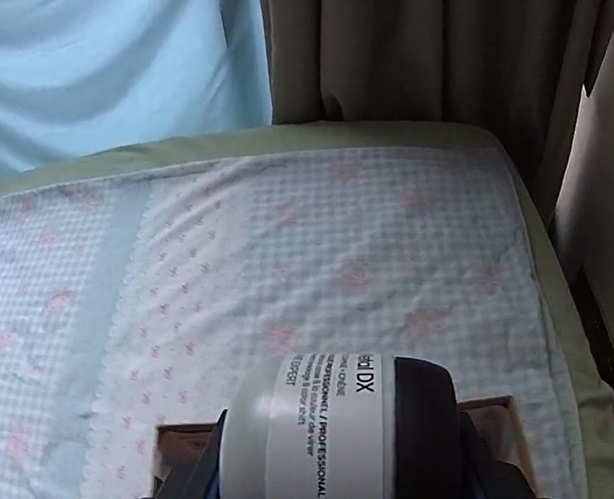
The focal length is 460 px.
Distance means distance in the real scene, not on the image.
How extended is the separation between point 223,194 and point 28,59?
2.212ft

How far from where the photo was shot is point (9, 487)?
1.341 ft

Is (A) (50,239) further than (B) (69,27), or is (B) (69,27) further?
(B) (69,27)

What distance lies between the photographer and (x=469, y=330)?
47.7cm

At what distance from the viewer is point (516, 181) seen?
0.645 metres

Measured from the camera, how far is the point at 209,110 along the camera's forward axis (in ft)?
3.219

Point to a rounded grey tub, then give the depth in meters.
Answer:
(338, 465), 0.078 meters

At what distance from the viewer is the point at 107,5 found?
2.575 feet

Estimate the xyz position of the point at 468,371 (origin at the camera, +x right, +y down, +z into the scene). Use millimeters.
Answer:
(170, 126, 445)

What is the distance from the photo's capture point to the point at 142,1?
0.785 m

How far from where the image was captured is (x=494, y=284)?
0.511 metres

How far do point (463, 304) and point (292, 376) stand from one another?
447mm

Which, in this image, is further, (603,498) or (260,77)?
(260,77)

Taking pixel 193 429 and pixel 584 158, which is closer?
pixel 193 429

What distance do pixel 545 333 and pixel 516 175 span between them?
0.956 ft

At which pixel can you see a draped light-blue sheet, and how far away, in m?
[61, 25], 0.804 m

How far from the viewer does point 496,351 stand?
455 millimetres

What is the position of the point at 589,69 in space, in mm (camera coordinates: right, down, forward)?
(433, -299, 576)

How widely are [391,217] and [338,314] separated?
162 mm
